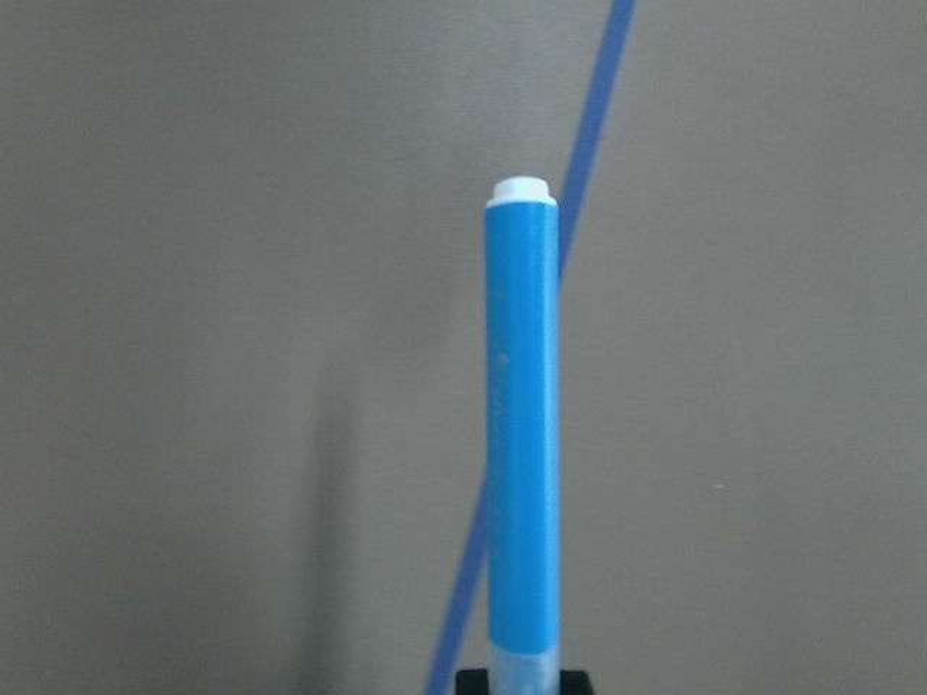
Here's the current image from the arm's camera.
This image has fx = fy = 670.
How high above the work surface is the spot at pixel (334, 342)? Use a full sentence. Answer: The spot at pixel (334, 342) is 0 mm above the work surface.
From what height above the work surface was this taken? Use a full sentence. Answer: The lens's height over the work surface is 263 mm.
